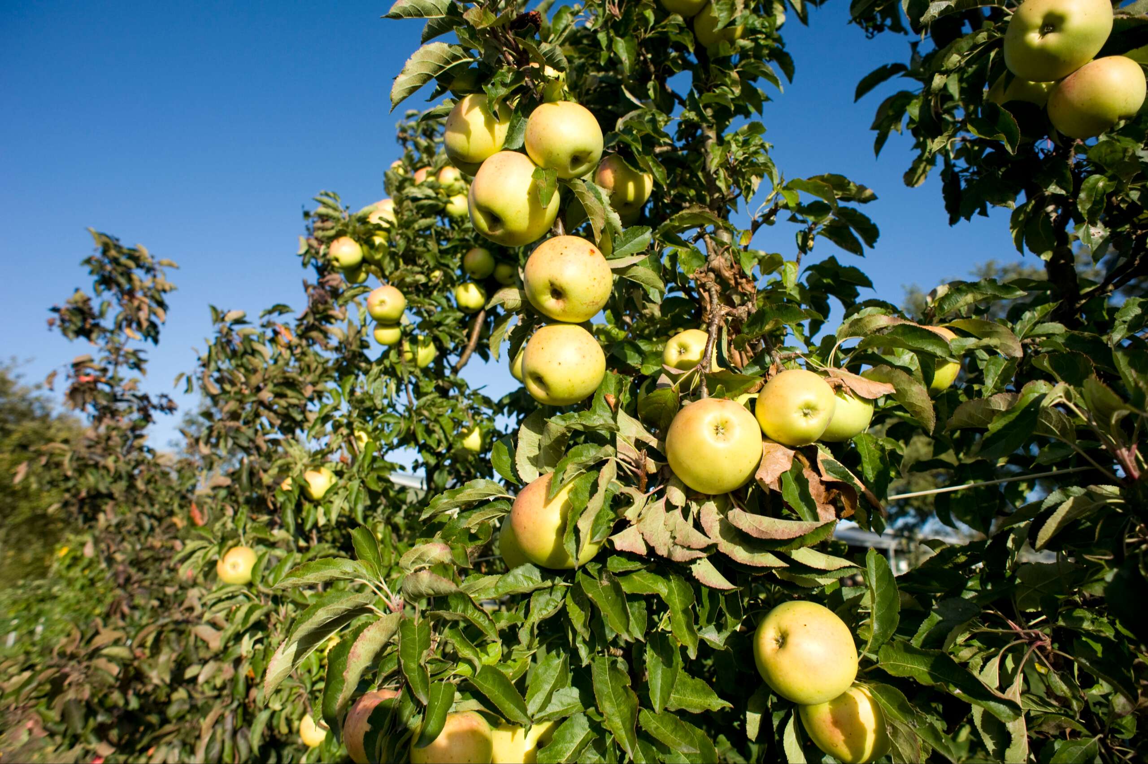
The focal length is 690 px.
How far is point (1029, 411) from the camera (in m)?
0.472
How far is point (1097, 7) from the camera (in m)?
0.602
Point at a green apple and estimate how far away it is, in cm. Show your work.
Location: (805, 652)
Endpoints: (765, 617), (847, 688)
Span in the image = √((847 − 765)² + (688 − 617)²) = 108 px
Physical span ≈ 7.6 cm
Depth = focal length × physical span ÷ span in the image = 690 × 7.6 ÷ 108 = 48.6 cm
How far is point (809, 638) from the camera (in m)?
0.471
